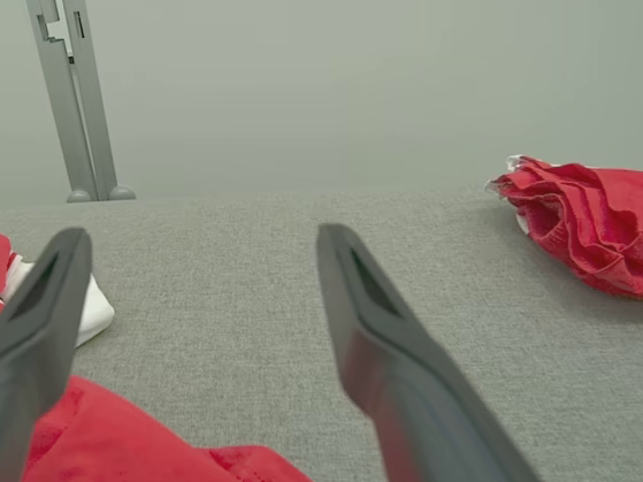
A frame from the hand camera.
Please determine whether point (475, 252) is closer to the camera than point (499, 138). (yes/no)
Yes
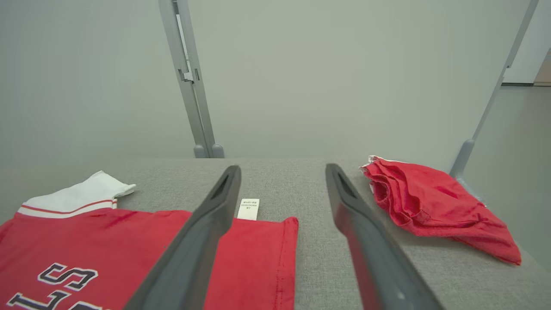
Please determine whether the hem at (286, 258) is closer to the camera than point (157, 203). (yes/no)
Yes
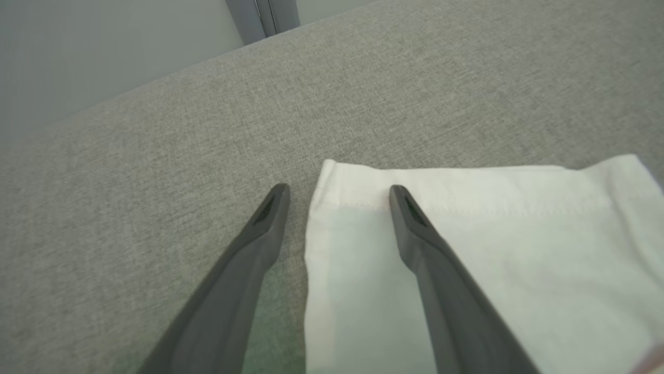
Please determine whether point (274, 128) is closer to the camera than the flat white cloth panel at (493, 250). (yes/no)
No
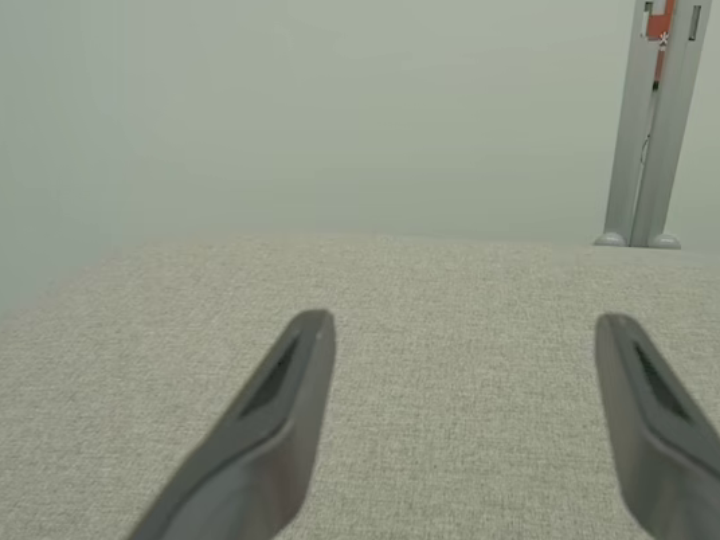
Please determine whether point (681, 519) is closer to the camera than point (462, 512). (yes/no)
Yes
